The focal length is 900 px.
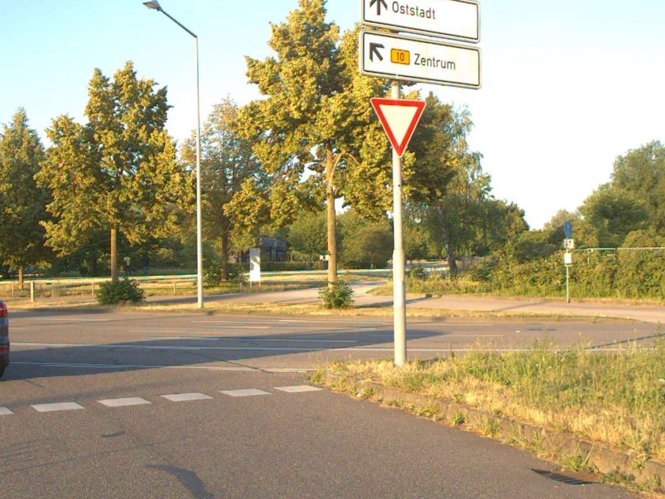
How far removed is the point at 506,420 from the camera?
8216 millimetres

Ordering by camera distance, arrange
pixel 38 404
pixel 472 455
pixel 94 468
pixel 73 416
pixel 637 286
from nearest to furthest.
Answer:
pixel 94 468
pixel 472 455
pixel 73 416
pixel 38 404
pixel 637 286

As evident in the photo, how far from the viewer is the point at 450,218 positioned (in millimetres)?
58432

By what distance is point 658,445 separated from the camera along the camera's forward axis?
6.73 m

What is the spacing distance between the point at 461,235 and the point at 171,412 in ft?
167

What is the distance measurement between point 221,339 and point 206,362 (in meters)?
5.29

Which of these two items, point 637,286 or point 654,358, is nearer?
point 654,358

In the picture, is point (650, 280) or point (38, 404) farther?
point (650, 280)

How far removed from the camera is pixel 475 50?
1256 cm

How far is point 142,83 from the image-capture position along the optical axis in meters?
35.2

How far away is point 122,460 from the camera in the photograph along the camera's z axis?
22.8ft

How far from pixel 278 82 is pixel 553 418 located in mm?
24229

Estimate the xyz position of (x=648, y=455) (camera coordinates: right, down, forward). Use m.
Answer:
(2.25, 1.41, 6.55)

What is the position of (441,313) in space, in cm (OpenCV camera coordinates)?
(335, 187, 2780)

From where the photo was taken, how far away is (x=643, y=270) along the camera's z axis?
35.0 m

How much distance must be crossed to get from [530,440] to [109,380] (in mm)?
6208

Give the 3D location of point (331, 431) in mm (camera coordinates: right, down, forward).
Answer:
(-8, 1606, 8302)

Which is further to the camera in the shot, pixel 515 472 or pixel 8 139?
pixel 8 139

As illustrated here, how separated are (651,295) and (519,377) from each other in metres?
25.6

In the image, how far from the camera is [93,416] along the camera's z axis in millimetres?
9085

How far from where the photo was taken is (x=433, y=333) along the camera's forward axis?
21.5 m

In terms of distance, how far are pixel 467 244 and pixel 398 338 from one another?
4443 centimetres

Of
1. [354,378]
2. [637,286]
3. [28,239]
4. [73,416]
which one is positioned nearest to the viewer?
[73,416]
